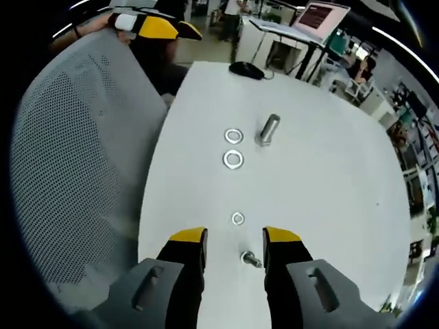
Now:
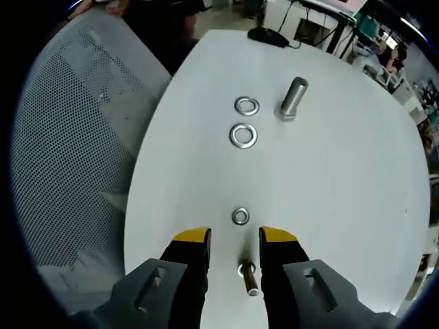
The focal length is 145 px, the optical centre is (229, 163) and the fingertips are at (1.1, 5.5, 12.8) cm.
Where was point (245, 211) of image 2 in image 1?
[240, 215]
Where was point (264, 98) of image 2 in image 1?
[246, 128]
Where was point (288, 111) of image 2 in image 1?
[265, 138]
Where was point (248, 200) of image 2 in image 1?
[241, 207]
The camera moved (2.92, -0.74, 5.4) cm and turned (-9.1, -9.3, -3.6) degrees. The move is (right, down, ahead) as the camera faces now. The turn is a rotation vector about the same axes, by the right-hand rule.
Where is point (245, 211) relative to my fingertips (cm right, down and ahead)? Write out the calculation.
Match in image 1: (240, 215)
Lens distortion: too large to triangulate
Depth ≈ 15.3 cm
Right of the camera ≈ 1.8 cm
Down from the camera ≈ 5.2 cm
Offset = (right, down, depth) - fingertips = (1.8, 5.2, 15.3) - (1.1, 5.5, 12.8) = (0.7, -0.3, 2.5) cm
If I closed now, would that point be between the fingertips? no
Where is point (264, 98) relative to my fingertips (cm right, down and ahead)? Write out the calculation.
Match in image 1: (246, 128)
Lens distortion: too large to triangulate
Depth ≈ 20.3 cm
Right of the camera ≈ 5.4 cm
Down from the camera ≈ -10.1 cm
Offset = (right, down, depth) - fingertips = (5.4, -10.1, 20.3) - (1.1, 5.5, 12.8) = (4.3, -15.6, 7.5) cm
If I closed now, would that point be between the fingertips? no
